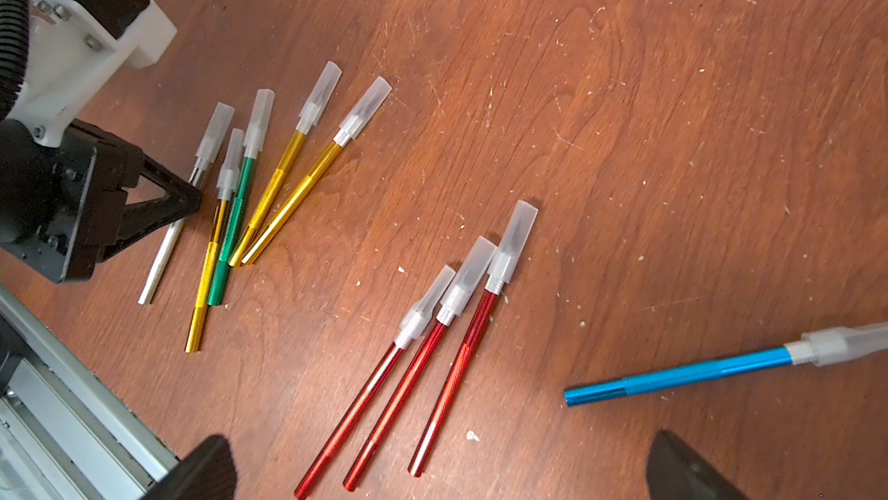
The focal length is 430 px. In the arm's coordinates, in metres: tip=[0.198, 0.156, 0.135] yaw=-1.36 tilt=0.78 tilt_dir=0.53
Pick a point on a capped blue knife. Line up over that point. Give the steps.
Capped blue knife: at (679, 372)
Going straight down, the gripper lands at: (521, 393)
Offset right in the image ≈ 0.071 m
Offset up in the image ≈ 0.012 m
Image right, in the arm's axes = (cos(yaw), sin(yaw)) = (cos(-1.36), sin(-1.36)) = (0.209, -0.978)
Image up, in the arm's axes = (-sin(yaw), cos(yaw)) = (0.978, 0.209)
Move = offset right * image right + offset up * image up = 0.071 * (0.209, -0.978) + 0.012 * (0.978, 0.209) = (0.027, -0.067) m
New position = tip + move = (0.198, 0.156) + (0.027, -0.067) = (0.225, 0.089) m
Distance to move = sqrt(0.027^2 + (-0.067)^2) = 0.072 m
Lined up to begin with (within 0.02 m)? 0.072 >= 0.02, so no
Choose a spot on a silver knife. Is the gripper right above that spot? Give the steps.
Silver knife: at (165, 253)
Going straight down, the gripper lands at: (521, 393)
Offset right in the image ≈ -0.236 m
Offset up in the image ≈ 0.076 m
Image right, in the arm's axes = (cos(yaw), sin(yaw)) = (cos(-1.36), sin(-1.36)) = (0.209, -0.978)
Image up, in the arm's axes = (-sin(yaw), cos(yaw)) = (0.978, 0.209)
Move = offset right * image right + offset up * image up = -0.236 * (0.209, -0.978) + 0.076 * (0.978, 0.209) = (0.025, 0.247) m
New position = tip + move = (0.198, 0.156) + (0.025, 0.247) = (0.223, 0.403) m
Distance to move = sqrt(0.025^2 + 0.247^2) = 0.248 m
Lined up (within 0.02 m)? 0.248 >= 0.02, so no
